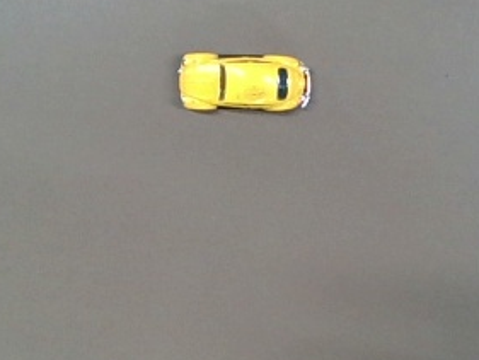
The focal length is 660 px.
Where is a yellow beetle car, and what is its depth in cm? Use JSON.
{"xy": [213, 81], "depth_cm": 54.0}
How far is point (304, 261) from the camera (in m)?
0.603
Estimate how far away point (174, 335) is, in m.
0.622
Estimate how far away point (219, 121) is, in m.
0.585
